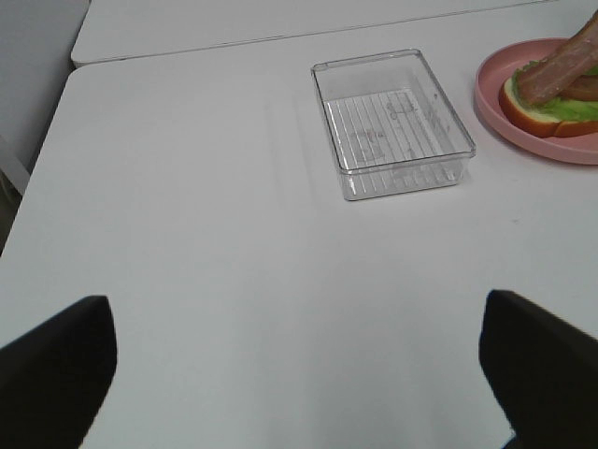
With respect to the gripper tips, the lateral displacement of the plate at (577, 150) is 0.284 metres to the right.
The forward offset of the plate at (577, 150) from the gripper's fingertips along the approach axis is 0.346 metres.
